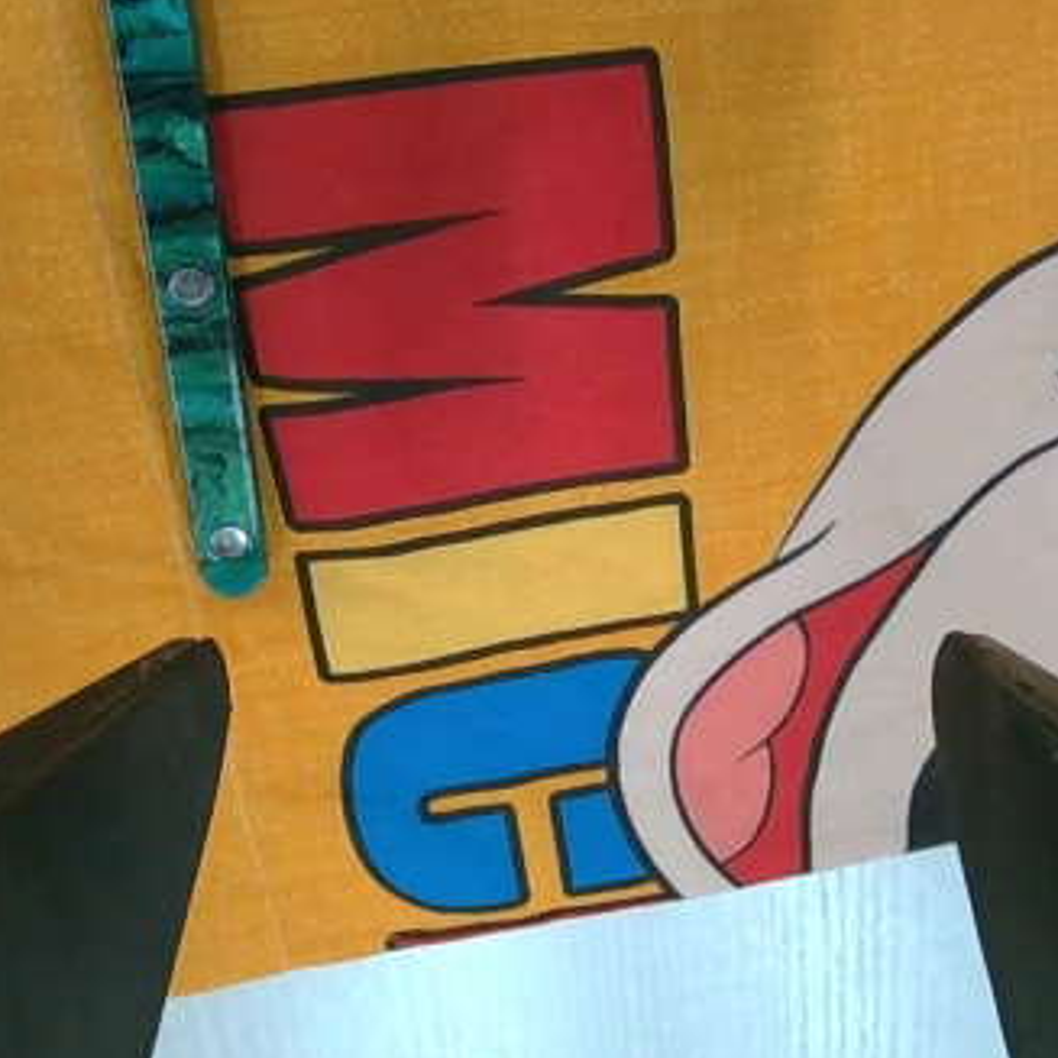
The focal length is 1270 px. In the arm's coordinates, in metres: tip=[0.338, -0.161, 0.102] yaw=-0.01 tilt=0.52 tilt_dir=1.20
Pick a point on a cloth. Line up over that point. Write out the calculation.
Cloth: at (661, 66)
Where the gripper would land: (485, 441)
Error right in the picture ~ 0.029 m
Error up in the picture ~ 0.063 m
Picture right, in the arm's axes = (cos(yaw), sin(yaw)) = (cos(-0.01), sin(-0.01)) = (1.000, -0.010)
Picture up, in the arm's axes = (-sin(yaw), cos(yaw)) = (0.010, 1.000)
Move = error right * picture right + error up * picture up = 0.029 * (1.000, -0.010) + 0.063 * (0.010, 1.000) = (0.030, 0.063) m
Target = tip + move = (0.338, -0.161) + (0.030, 0.063) = (0.368, -0.098) m
Length of the move = sqrt(0.030**2 + 0.063**2) = 0.070 m
Lined up before moving (within 0.02 m)? 0.070 >= 0.02, so no
